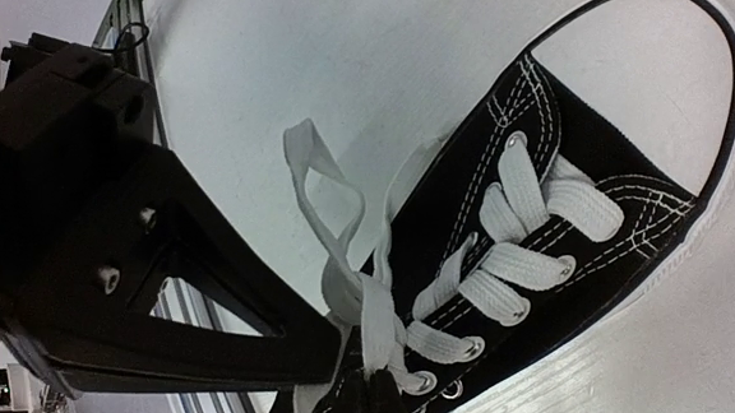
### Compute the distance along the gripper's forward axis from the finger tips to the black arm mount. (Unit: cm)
2.0

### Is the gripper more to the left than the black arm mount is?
no

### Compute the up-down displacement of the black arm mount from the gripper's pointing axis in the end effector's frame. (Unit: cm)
up: 3.3

